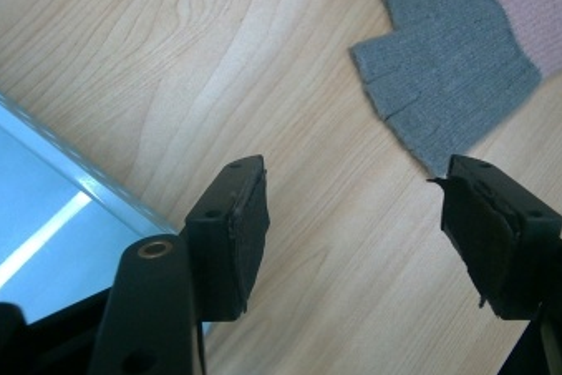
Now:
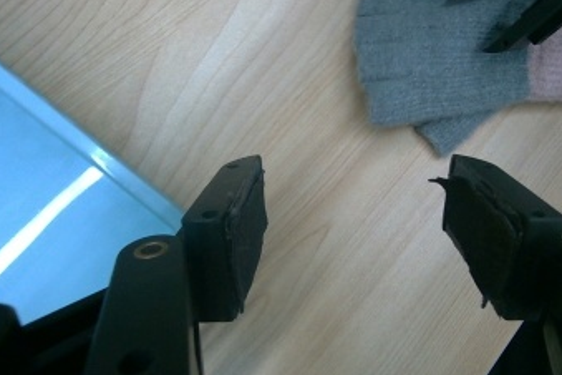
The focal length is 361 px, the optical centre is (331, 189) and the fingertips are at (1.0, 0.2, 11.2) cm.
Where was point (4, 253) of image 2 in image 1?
[0, 271]
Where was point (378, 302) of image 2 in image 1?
[377, 323]
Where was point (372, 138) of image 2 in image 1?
[368, 162]
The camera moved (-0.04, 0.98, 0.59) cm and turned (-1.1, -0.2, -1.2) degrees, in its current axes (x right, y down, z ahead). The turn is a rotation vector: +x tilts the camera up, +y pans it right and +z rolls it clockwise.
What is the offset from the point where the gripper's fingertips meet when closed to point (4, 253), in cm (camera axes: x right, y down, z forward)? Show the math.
In image 1: (0, 271)
Lens distortion: small
With the camera's turn undone = (0, 271) rotated by (1.1, 0.2, 1.2) degrees = (2, 257)
Disparity in y = 257 − 253 = 4 px, too small to triangulate
Depth by eye ≈ 17.5 cm
Right of the camera ≈ -16.1 cm
Down from the camera ≈ 3.1 cm
From the fingertips = (right, down, depth) − fingertips = (-16.1, 3.1, 17.5) − (1.0, 0.2, 11.2) = (-17.1, 2.9, 6.3) cm
Would the fingertips close on that exact spot? no
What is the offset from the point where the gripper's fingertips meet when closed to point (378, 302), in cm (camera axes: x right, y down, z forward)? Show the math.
In image 1: (377, 323)
Lens distortion: small
With the camera's turn undone = (377, 323) rotated by (1.1, 0.2, 1.2) degrees = (375, 316)
Disparity in y = 316 − 302 = 14 px
Pixels from centre = 316 − 189 = 127 px
Depth = (focal length × move down − pixels from centre × move ahead) / disparity = (361 × 0.98 − 127 × 0.59) / 14 = (353.78 − 74.93) / 14 = 278.85 / 14 = 19.9 cm
Right of the camera = (x − centre x) × depth / focal length = (378 − 331) × 19.9 / 361 = 2.6 cm
Down from the camera = (y − centre y) × depth / focal length = (302 − 189) × 19.9 / 361 = 6.2 cm
From the fingertips = (right, down, depth) − fingertips = (2.6, 6.2, 19.9) − (1.0, 0.2, 11.2) = (1.6, 6.0, 8.7) cm
Would the fingertips close on that exact spot? no
